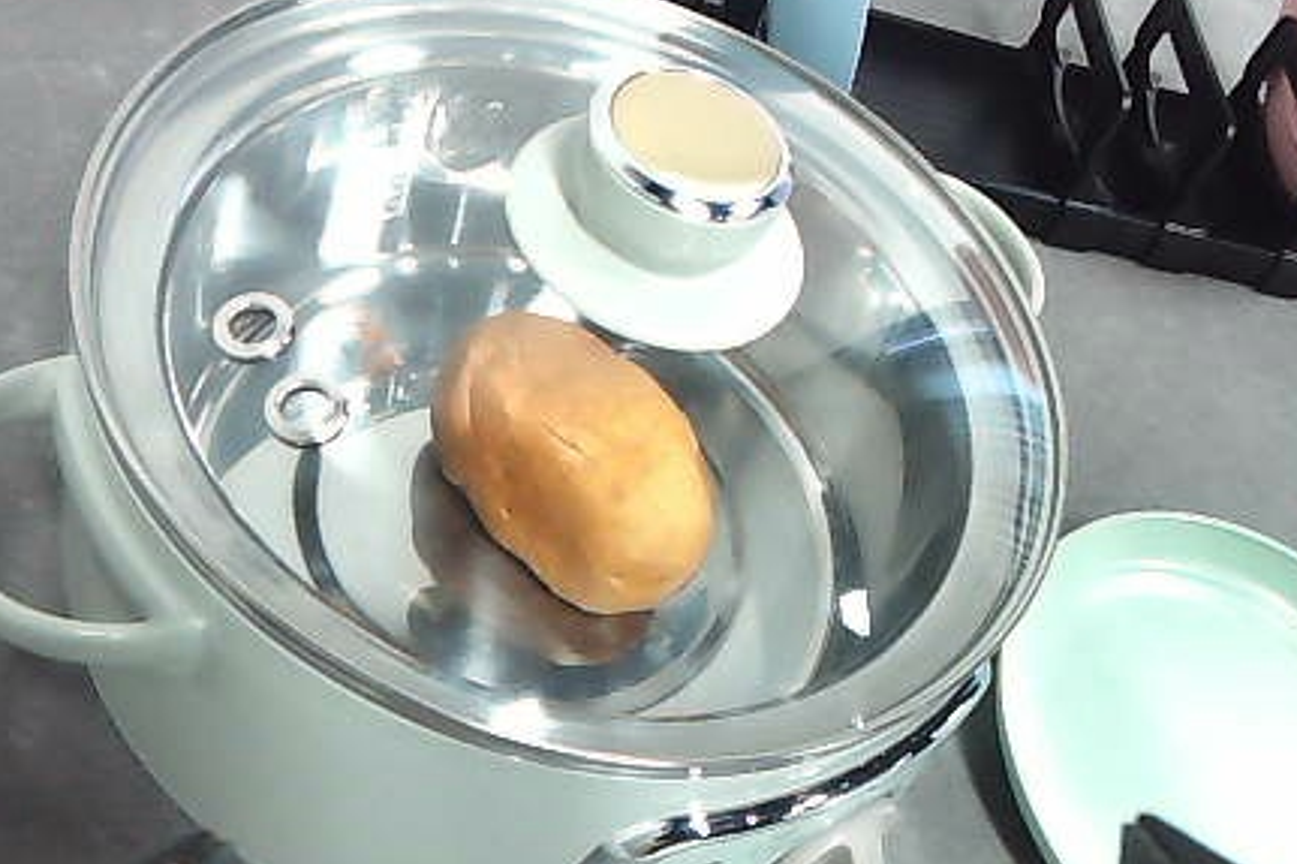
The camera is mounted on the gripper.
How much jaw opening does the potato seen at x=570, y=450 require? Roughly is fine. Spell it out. Six centimetres.
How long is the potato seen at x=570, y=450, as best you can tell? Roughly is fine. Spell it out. Nine centimetres.
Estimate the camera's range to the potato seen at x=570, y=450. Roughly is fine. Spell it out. Thirty-six centimetres.
